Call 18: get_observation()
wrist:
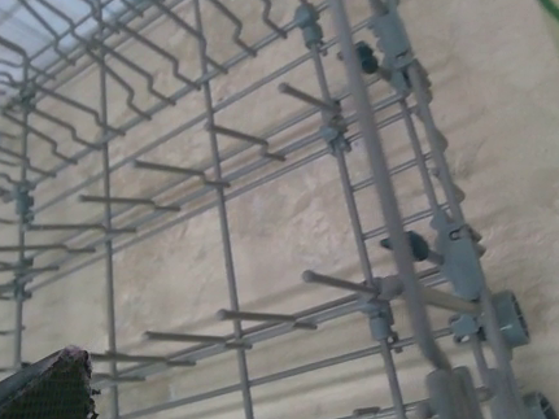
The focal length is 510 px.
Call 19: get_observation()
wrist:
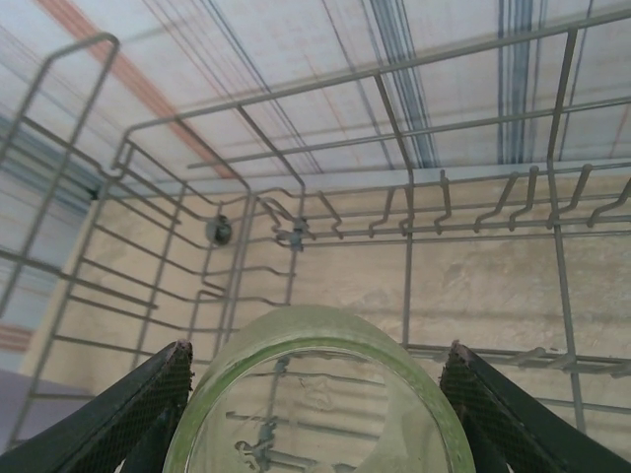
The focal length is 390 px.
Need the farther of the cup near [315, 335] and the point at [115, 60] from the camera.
The point at [115, 60].
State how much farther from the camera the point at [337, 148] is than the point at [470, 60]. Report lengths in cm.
13.3 cm.
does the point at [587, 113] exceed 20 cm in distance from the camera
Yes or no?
Yes.
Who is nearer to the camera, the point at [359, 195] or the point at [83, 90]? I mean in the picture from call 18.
The point at [359, 195].
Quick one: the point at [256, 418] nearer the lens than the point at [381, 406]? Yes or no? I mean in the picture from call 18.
No.
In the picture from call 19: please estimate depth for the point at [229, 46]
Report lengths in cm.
32.9 cm.
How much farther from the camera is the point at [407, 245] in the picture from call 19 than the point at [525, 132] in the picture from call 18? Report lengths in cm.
10.1 cm.
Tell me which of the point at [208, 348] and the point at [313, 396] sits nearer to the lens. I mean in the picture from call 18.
The point at [313, 396].
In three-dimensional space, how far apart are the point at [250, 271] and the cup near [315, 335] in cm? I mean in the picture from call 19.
35.4 cm.
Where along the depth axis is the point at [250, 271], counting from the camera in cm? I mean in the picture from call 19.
43.1 cm.
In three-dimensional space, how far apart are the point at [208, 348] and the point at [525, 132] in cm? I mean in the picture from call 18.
24.3 cm.
